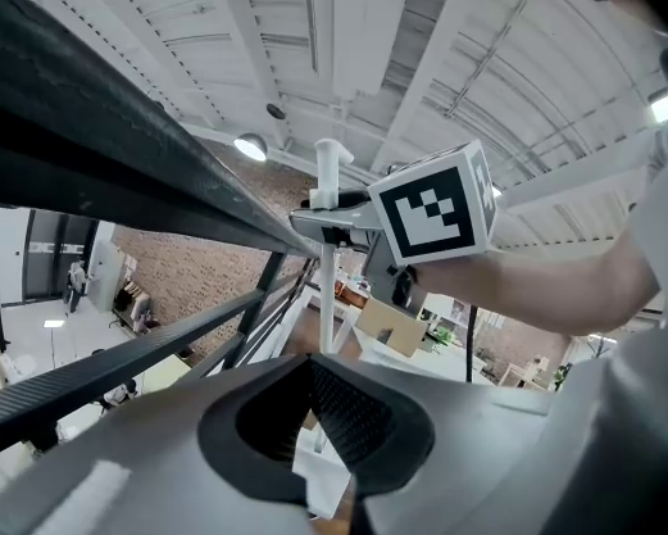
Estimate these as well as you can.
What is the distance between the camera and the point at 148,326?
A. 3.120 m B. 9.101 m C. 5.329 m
A
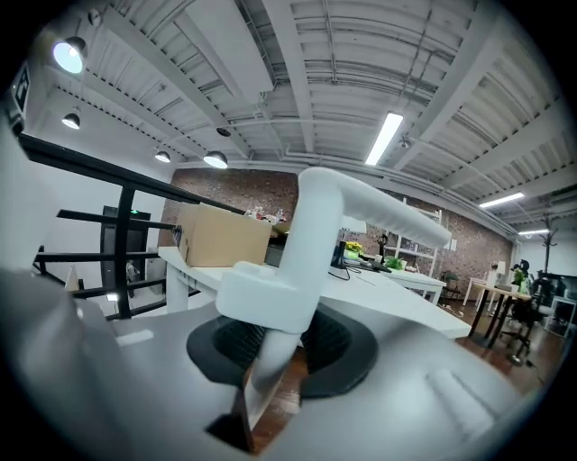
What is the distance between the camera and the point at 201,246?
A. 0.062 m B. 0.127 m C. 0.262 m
C
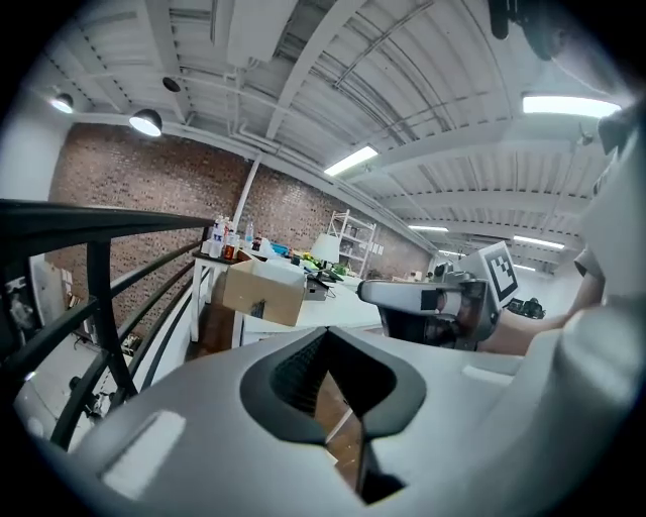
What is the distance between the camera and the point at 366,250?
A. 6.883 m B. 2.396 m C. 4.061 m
C
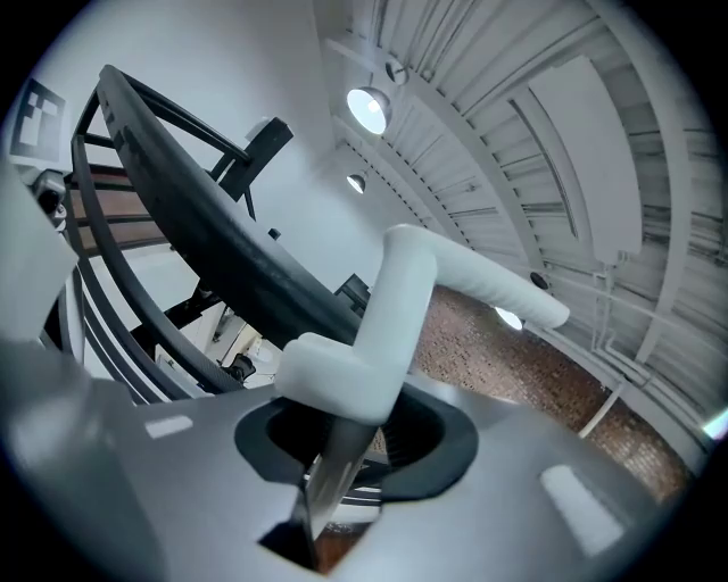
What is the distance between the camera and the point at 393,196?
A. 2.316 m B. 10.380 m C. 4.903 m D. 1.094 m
C
